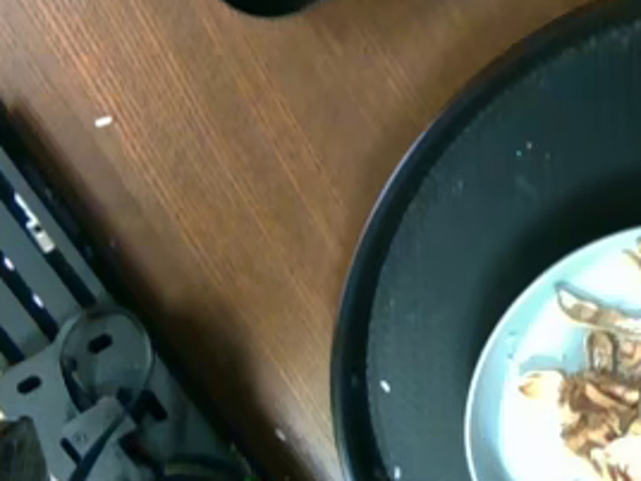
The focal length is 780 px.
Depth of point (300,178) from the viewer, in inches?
13.6in.
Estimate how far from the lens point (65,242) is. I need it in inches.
13.4in.
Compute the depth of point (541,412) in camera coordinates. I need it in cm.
36.6cm.
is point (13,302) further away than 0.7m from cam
Nope.
